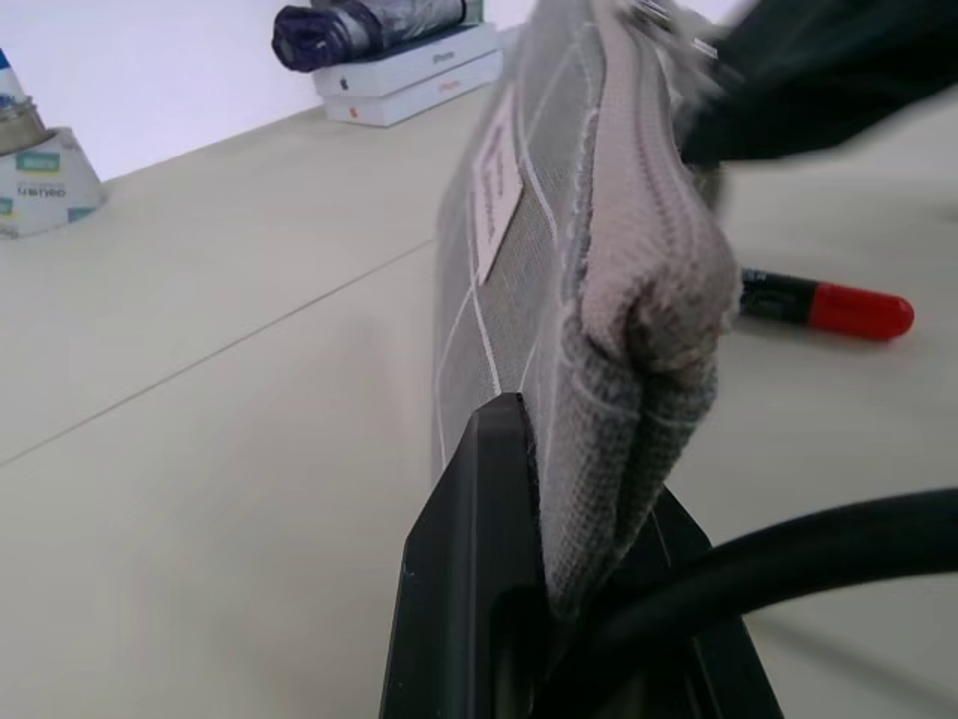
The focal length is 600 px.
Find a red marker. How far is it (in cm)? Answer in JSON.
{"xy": [824, 304], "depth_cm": 21.8}
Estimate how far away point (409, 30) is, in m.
0.566
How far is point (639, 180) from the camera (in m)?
0.067
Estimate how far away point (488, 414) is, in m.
0.079
